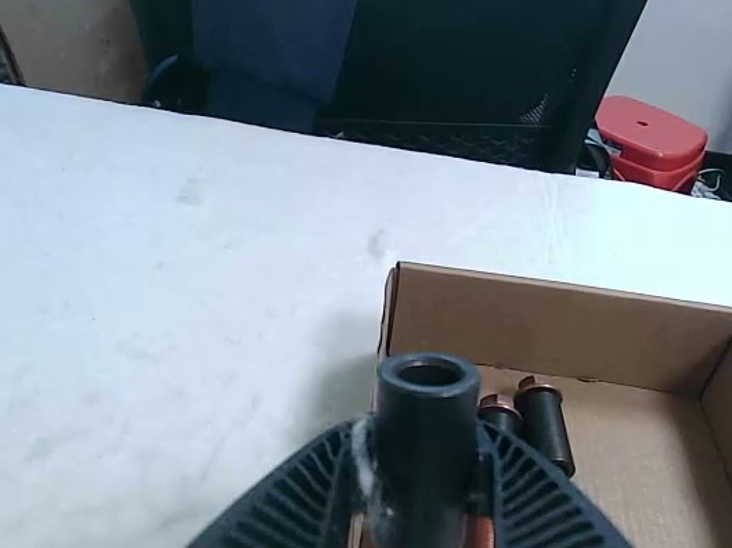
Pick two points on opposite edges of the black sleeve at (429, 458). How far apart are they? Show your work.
Actual span ~ 2.4 cm
Edge pixels: (354, 458), (479, 458)
Span in the image = 479 - 354 = 125 px
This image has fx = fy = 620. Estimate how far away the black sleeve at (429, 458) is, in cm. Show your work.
Distance = focal length * actual span / span in the image = 620 * 2.4 / 125 = 11.9 cm
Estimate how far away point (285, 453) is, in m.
0.24
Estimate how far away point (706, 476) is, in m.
0.27
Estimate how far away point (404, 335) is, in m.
0.28
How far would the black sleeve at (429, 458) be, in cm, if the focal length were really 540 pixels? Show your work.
Distance = focal length * actual span / span in the image = 540 * 2.4 / 125 = 10.4 cm
